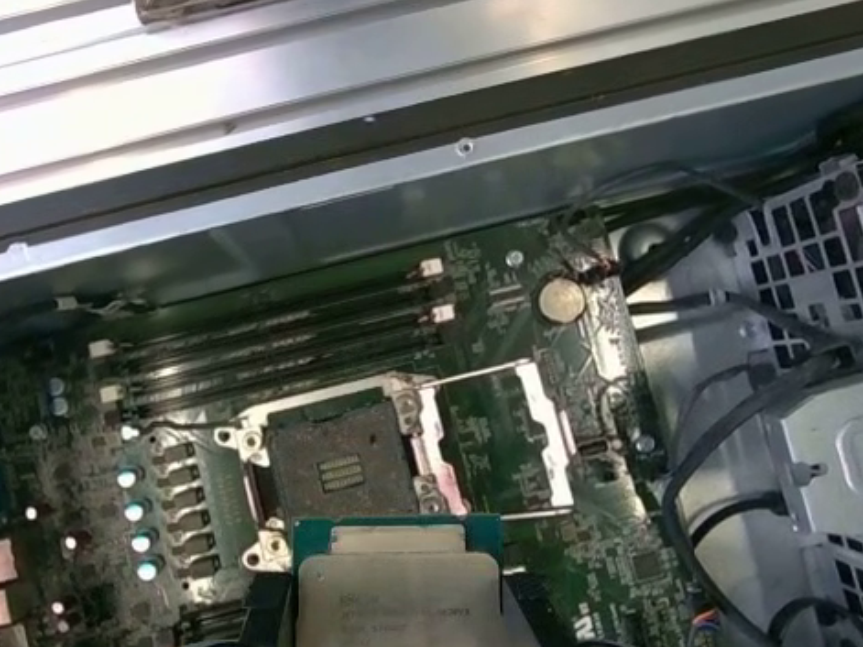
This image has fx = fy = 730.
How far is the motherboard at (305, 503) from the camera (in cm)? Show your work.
Physical size ~ 28.2 cm
Edges: (13, 557), (660, 438)
Apparent size = sqrt((660 - 13)**2 + (557 - 438)**2) = 658 px
Depth = focal length * physical size / apparent size = 730 * 28.2 / 658 = 31.3 cm
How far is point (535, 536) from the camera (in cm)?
32.0
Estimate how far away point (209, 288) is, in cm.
33.3
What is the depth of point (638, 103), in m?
0.18
